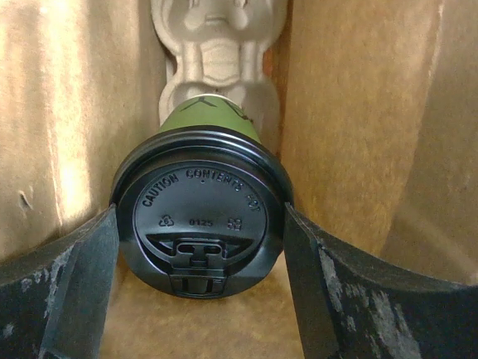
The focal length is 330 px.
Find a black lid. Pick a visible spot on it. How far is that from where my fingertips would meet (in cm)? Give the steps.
Where the fingertips would meet: at (201, 213), depth ≈ 14.9 cm
Black lid: at (200, 193), depth ≈ 13.2 cm
Ahead = object depth - fingertip depth = 13.2 - 14.9 = -1.7 cm
Right of the fingertips ≈ 0.0 cm
Down from the fingertips ≈ -1.0 cm
Total distance = √(ahead² + right² + down²) = √((-1.7)² + 0.0² + (-1.0)²) = 2.0 cm
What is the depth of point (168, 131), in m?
0.134
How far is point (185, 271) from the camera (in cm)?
14.4
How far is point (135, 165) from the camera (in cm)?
13.5
